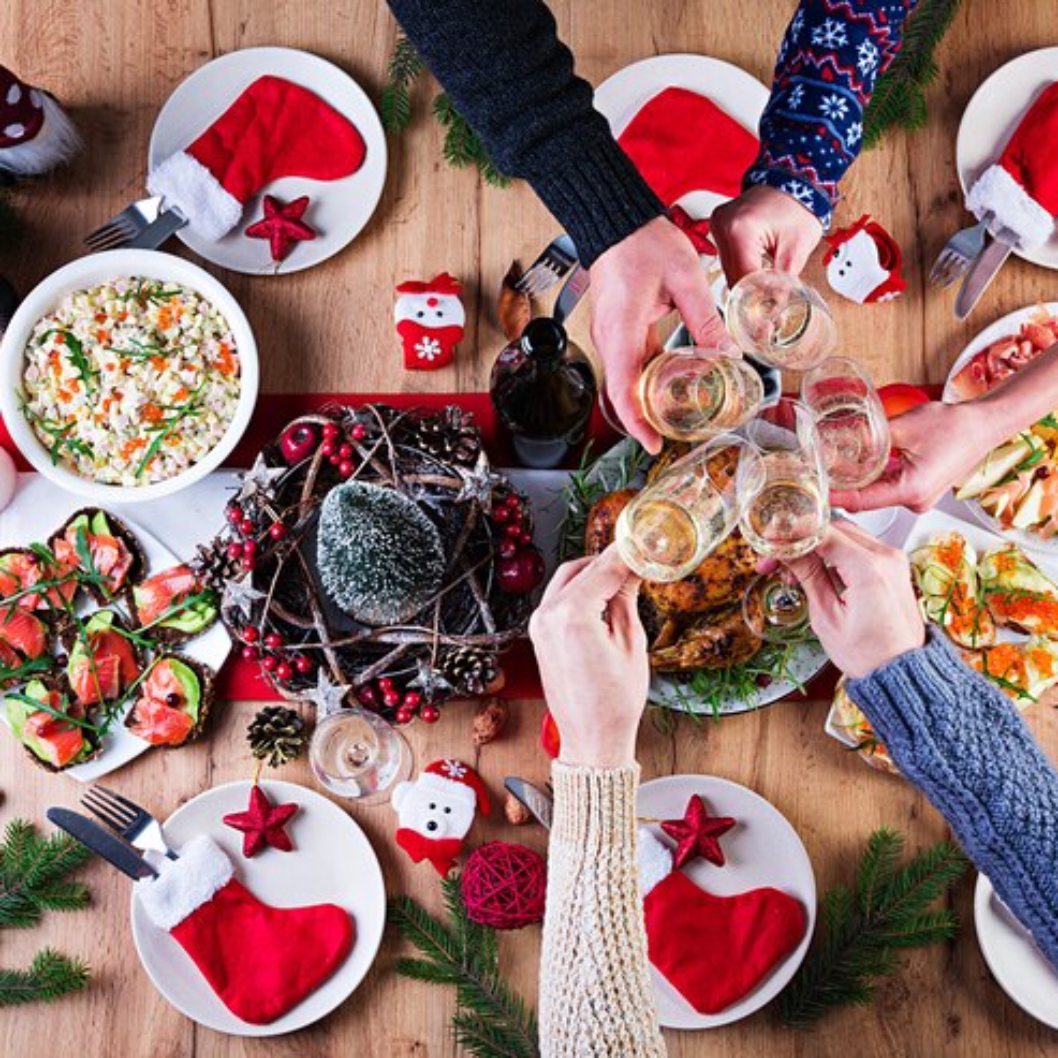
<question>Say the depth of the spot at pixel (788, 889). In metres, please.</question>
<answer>1.45</answer>
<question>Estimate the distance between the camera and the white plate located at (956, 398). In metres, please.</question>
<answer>1.47</answer>
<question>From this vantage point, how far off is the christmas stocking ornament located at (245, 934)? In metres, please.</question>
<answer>1.44</answer>
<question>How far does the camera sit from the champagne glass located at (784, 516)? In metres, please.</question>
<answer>1.25</answer>
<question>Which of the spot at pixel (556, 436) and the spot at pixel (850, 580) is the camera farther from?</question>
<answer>spot at pixel (556, 436)</answer>
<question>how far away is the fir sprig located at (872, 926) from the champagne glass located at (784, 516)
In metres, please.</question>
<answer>0.40</answer>
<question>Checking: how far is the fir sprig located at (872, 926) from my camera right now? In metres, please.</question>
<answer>1.45</answer>
